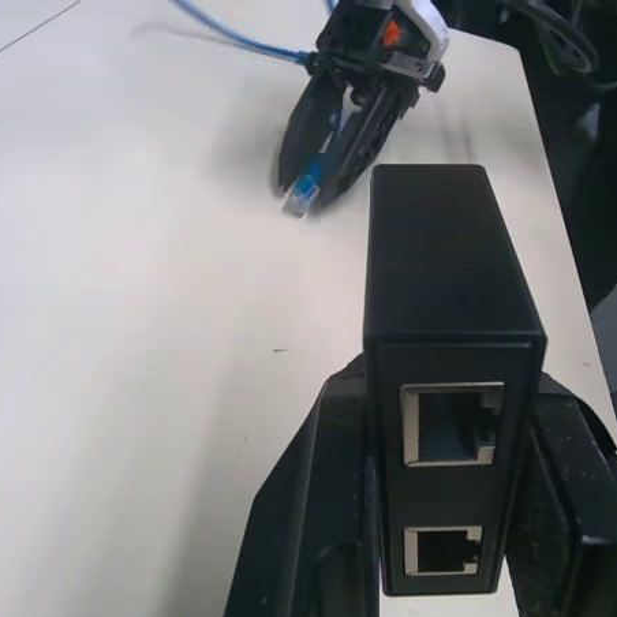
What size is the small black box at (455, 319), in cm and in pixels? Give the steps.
Physical span: about 7.5 cm
Edge pixels: (455, 165), (455, 593)
Apparent span = 593 - 165 = 428 px
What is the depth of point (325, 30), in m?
0.28
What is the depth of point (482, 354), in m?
0.06
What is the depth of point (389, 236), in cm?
8.2
